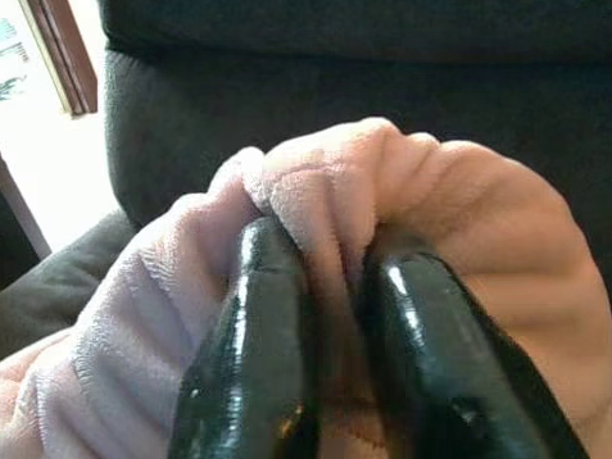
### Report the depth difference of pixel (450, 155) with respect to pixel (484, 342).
Pixel (450, 155) sits deeper in the scene than pixel (484, 342), by 1.9 inches.

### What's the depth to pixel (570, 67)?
From the lens, pixel (570, 67) is about 13.6 inches away.

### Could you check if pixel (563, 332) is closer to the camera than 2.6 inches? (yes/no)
No.

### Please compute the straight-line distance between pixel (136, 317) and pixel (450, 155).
The 3D distance between pixel (136, 317) and pixel (450, 155) comes to 2.8 inches.

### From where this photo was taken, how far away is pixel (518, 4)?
In this image, the depth of pixel (518, 4) is roughly 12.9 inches.

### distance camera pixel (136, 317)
Relative to the camera, pixel (136, 317) sits at a depth of 4.0 inches.

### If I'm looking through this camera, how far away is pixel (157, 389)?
From the viewpoint of this photo, pixel (157, 389) is 3.8 inches away.

